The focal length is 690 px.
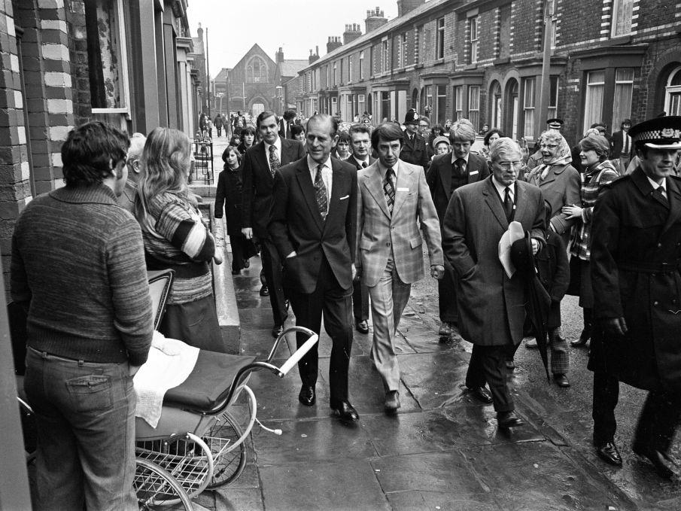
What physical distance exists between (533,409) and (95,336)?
11.5 ft

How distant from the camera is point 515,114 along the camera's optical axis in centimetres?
2559

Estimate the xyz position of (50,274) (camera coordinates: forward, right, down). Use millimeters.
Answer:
(2544, -1082, 70)

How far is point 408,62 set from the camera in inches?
1567

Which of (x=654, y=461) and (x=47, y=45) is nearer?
(x=654, y=461)

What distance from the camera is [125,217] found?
8.39 feet

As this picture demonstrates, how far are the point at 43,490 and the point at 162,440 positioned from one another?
650 millimetres

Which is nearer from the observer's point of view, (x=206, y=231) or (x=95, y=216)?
(x=95, y=216)

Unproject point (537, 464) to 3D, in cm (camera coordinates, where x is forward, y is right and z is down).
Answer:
(420, 120, 127)

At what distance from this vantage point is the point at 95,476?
2.74 meters

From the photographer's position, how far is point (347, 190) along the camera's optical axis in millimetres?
4771

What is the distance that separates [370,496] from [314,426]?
952mm

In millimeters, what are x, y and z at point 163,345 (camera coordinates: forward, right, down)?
(3373, -871, 445)

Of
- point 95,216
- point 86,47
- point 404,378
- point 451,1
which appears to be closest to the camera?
point 95,216

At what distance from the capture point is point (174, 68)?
15878 mm

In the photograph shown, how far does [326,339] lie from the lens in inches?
261

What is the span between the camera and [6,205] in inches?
151

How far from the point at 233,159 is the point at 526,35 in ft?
63.6

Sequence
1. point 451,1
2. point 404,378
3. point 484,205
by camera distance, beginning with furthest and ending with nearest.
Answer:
1. point 451,1
2. point 404,378
3. point 484,205

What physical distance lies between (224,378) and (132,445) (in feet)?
1.80

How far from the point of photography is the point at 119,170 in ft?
8.96

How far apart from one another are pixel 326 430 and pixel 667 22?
1597 centimetres
